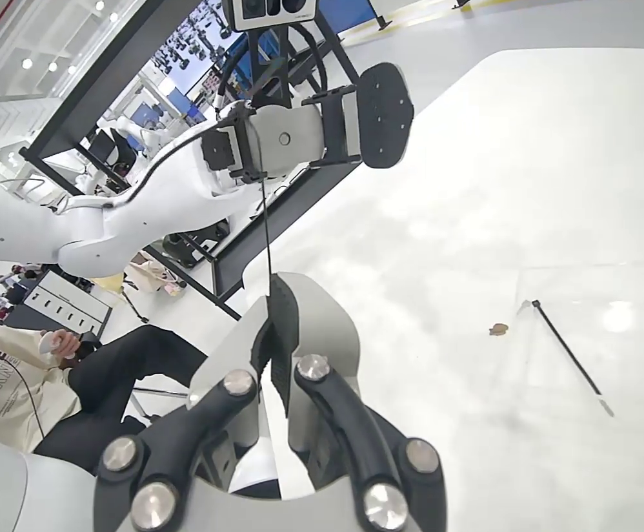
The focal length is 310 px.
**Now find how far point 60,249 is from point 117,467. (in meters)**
0.448 m

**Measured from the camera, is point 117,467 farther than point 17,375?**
nope

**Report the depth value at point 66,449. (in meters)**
0.650 m

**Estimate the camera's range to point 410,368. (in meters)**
0.292 m

